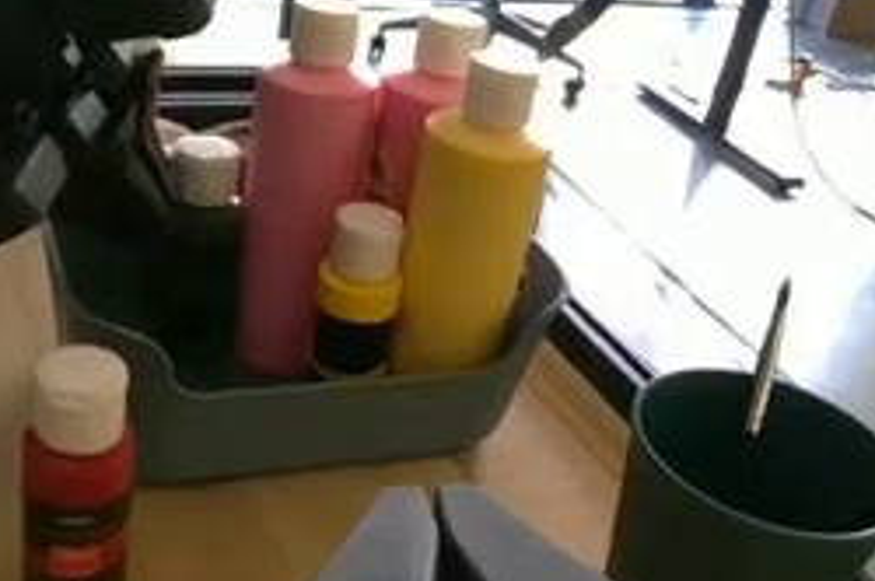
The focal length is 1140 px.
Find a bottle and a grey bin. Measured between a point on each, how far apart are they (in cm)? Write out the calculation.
Bottle: pixel (477, 194), depth ≈ 42.5 cm
Grey bin: pixel (274, 425), depth ≈ 43.5 cm
Gap across the image ≈ 11.6 cm
Depth gap = 43.5 - 42.5 = 1.0 cm
Distance = √(gap across the image² + depth gap²) = √(11.6² + 1.0²) = 11.6 cm
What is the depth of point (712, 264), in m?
2.631
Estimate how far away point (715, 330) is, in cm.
237.2
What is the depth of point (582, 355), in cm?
56.4
